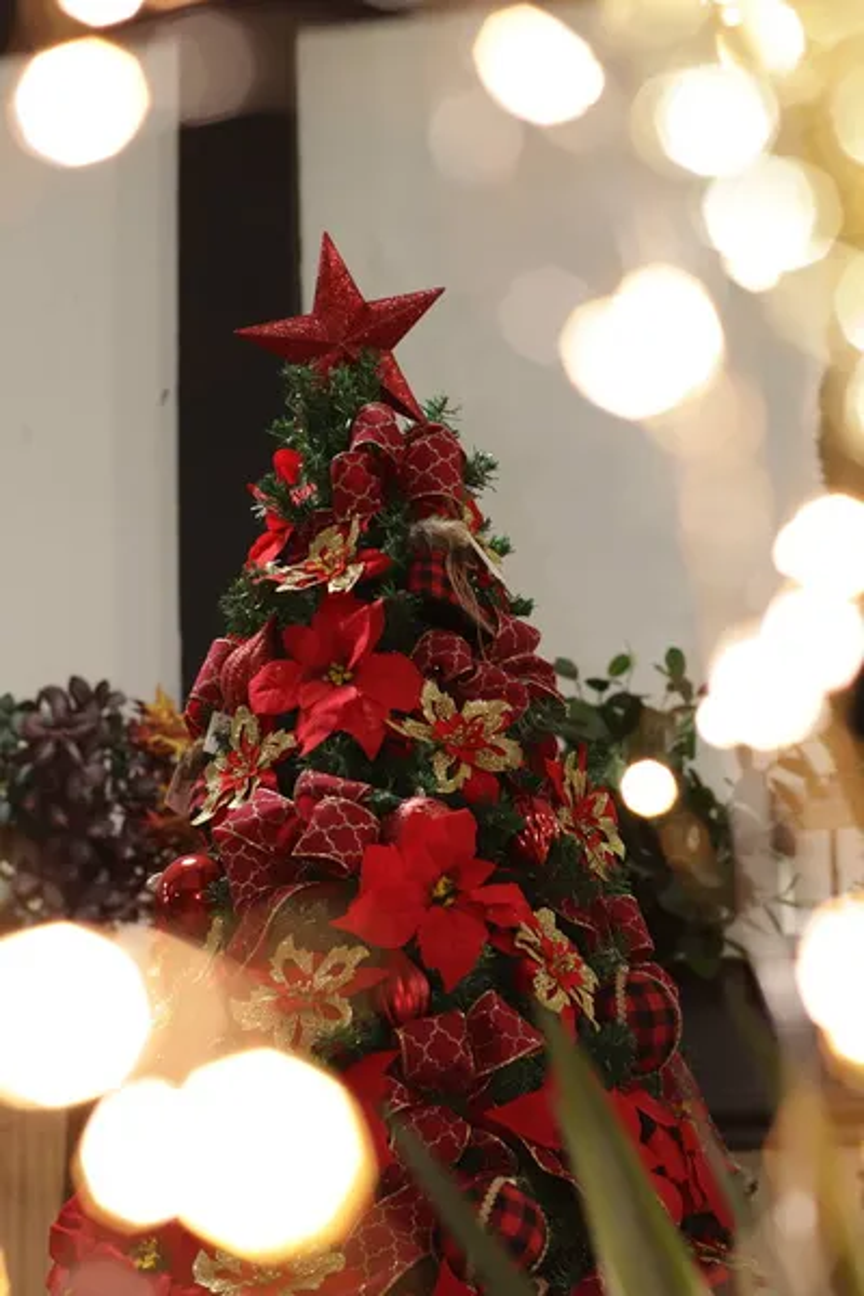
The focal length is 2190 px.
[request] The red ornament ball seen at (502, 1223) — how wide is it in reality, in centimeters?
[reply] My estimate is 8.9 cm.
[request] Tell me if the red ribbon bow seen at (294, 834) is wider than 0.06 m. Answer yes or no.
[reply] yes
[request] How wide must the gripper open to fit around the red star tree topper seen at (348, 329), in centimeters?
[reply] It's about 16.2 cm across.
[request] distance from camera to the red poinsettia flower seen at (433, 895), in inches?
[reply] Roughly 75.4 in.
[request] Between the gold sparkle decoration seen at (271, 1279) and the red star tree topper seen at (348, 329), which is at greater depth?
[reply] The red star tree topper is farther.
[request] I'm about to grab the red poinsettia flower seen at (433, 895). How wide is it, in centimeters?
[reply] My estimate is 14.9 cm.
